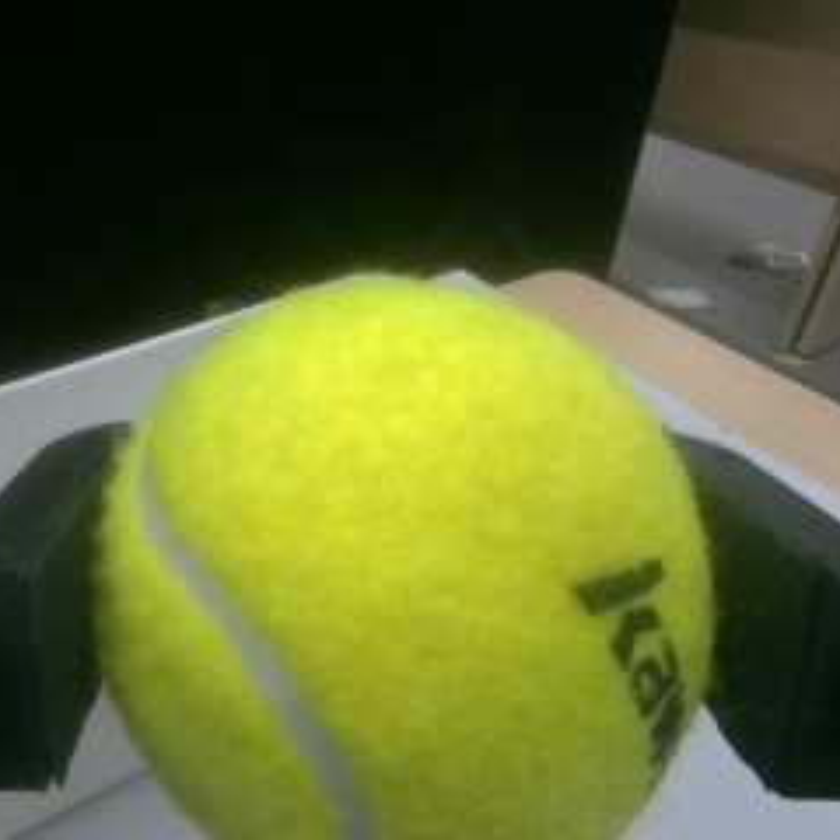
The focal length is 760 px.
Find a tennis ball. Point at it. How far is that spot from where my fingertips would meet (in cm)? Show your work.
Where the fingertips would meet: pixel (370, 464), depth ~ 11.2 cm
Tennis ball: pixel (407, 607), depth ~ 6.2 cm
Forward = object depth - fingertip depth = 6.2 - 11.2 = -5.0 cm
Right of the fingertips ~ -0.1 cm
Down from the fingertips ~ 0.9 cm
Distance = sqrt(forward**2 + right**2 + down**2) = sqrt((-5.0)**2 + (-0.1)**2 + 0.9**2) = 5.1 cm
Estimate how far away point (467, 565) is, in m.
0.062
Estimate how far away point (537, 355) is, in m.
0.071
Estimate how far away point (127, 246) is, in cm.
118.7
